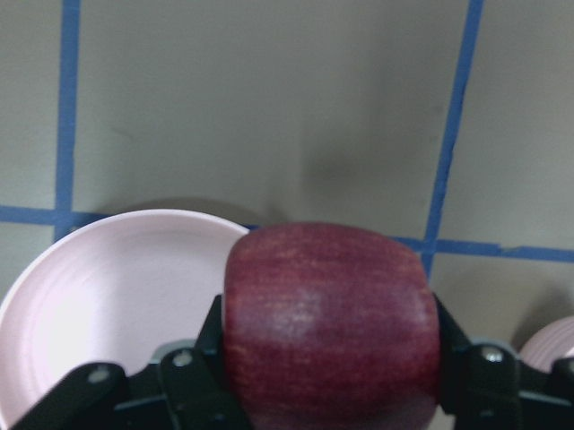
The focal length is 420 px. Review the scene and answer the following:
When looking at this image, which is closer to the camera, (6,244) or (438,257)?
(6,244)

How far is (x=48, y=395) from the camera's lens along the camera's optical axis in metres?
0.095

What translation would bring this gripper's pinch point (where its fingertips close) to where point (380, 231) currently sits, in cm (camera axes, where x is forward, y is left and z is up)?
(12.9, -4.8, 2.6)

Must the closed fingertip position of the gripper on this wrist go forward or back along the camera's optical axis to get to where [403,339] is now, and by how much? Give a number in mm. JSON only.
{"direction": "back", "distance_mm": 33}

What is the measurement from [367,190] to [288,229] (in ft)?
0.441

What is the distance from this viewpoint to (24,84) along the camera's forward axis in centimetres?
24.1

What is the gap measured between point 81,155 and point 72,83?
0.136 feet

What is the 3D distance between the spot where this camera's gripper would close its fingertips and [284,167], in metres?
0.132

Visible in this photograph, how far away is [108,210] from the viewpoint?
26.0 cm

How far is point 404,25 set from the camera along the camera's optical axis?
0.264 meters

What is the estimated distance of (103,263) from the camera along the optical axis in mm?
258

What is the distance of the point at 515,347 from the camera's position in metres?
0.321

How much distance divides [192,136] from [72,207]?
8.5 cm

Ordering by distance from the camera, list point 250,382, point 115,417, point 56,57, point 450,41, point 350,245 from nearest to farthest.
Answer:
point 115,417, point 250,382, point 350,245, point 56,57, point 450,41

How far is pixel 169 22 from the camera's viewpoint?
24.5cm

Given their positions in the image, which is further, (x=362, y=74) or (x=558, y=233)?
(x=558, y=233)

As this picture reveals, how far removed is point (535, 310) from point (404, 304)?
24.2cm

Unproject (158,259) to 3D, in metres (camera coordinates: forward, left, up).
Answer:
(0.266, 0.086, -0.029)

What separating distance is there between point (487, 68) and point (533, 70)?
3.3cm

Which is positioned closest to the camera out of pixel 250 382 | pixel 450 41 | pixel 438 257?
pixel 250 382

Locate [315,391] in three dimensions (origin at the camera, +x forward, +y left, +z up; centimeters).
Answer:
(12.1, -0.6, -5.1)

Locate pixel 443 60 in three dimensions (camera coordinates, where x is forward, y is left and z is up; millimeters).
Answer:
(271, -97, 99)

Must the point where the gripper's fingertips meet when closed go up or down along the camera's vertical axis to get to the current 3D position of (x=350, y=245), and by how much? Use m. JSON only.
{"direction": "up", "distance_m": 0.027}

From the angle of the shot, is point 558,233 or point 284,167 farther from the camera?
point 558,233

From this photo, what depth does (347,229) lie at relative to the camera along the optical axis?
160mm

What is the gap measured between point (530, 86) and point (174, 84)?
0.234 m

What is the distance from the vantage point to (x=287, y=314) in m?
0.128
